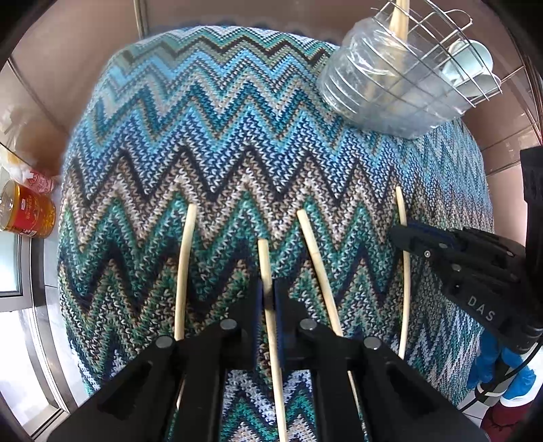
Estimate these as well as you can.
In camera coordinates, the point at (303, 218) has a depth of 13.2 cm.
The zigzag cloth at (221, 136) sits 12.9 cm from the camera.
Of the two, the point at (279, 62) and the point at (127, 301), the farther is the point at (279, 62).
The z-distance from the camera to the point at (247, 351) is 7.1 cm.
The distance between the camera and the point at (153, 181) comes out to 11.3 cm.
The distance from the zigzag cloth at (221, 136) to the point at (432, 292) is 23.4 cm.
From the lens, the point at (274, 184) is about 13.2 cm away.
